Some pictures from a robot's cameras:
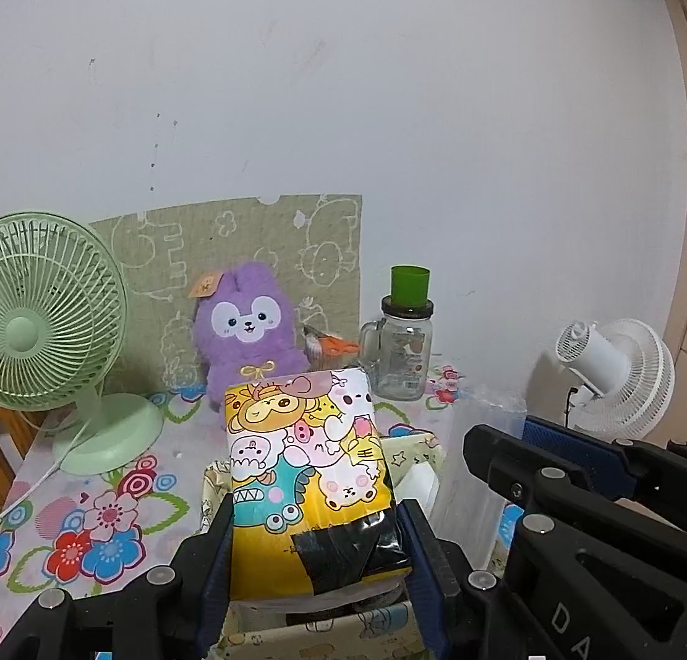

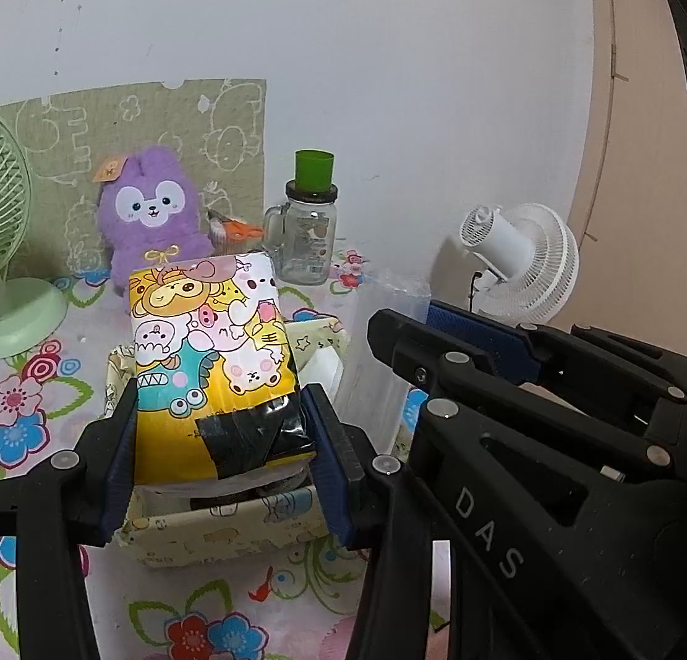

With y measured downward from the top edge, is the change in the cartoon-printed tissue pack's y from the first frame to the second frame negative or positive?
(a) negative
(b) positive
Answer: a
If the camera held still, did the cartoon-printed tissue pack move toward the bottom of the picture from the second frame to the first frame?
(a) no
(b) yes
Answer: b
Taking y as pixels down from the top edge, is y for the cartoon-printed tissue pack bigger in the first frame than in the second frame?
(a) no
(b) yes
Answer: b
